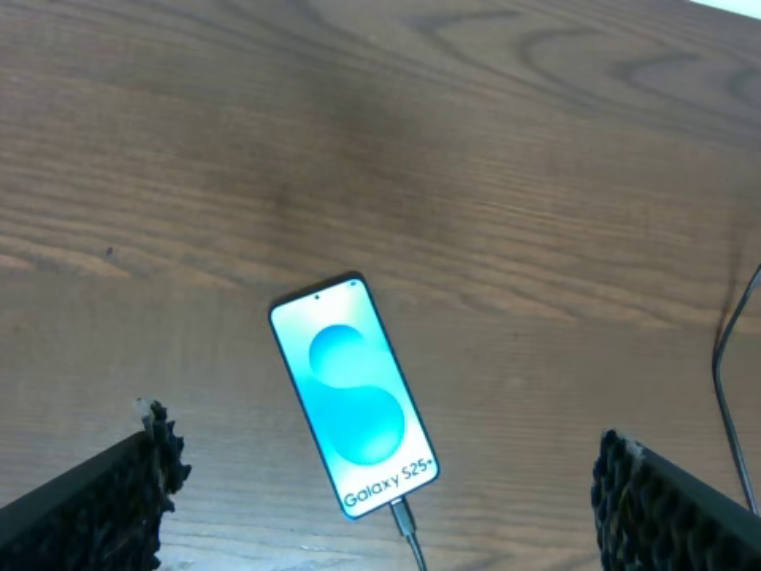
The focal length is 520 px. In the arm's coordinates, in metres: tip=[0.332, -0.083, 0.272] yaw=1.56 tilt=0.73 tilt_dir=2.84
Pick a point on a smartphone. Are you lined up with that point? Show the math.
Smartphone: pixel (355, 397)
Spot straight below the gripper: (285, 426)
Offset right in the image ≈ 0.047 m
Offset up in the image ≈ 0.021 m
Image right, in the arm's axes = (cos(yaw), sin(yaw)) = (cos(1.56), sin(1.56)) = (0.011, 1.000)
Image up, in the arm's axes = (-sin(yaw), cos(yaw)) = (-1.000, 0.011)
Move = offset right × image right + offset up × image up = 0.047 × (0.011, 1.000) + 0.021 × (-1.000, 0.011) = (-0.020, 0.047) m
Target = tip + move = (0.332, -0.083) + (-0.020, 0.047) = (0.312, -0.036) m
Length of the move = √((-0.020)² + 0.047²) = 0.051 m
Lined up (within 0.02 m)? 0.051 ≥ 0.02, so no
